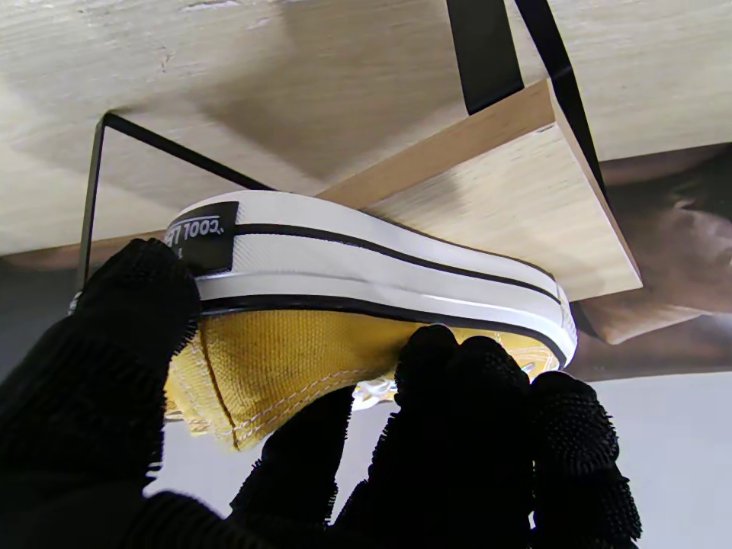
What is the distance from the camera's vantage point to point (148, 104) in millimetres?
298

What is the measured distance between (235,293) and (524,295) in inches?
3.81

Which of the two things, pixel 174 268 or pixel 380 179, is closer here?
pixel 174 268

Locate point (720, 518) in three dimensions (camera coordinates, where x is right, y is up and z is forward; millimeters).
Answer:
(267, -183, 303)

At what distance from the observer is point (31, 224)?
455 millimetres

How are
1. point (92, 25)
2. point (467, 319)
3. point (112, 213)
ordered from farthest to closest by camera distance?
point (112, 213)
point (92, 25)
point (467, 319)

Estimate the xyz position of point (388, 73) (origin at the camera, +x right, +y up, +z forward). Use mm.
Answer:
(15, 137, 291)

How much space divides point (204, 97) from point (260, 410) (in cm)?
26.8

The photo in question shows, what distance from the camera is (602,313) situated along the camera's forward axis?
14.19 inches

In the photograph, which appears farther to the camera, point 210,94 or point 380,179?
point 210,94

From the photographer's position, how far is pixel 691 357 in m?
0.339

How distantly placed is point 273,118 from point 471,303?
0.255 meters

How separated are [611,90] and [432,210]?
0.268 metres

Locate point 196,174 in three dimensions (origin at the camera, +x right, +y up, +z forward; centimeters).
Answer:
(-15.3, 9.0, 38.0)

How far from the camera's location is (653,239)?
0.370m

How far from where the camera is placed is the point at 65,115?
0.990ft

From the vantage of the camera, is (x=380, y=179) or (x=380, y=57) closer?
(x=380, y=179)

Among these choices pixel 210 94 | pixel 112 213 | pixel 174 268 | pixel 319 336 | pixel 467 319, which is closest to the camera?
pixel 174 268

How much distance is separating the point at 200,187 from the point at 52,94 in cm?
13.6

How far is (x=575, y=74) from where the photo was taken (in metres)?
0.286

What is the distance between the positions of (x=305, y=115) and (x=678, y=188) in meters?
0.334

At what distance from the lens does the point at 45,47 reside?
9.77 inches

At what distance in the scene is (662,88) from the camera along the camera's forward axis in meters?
0.308
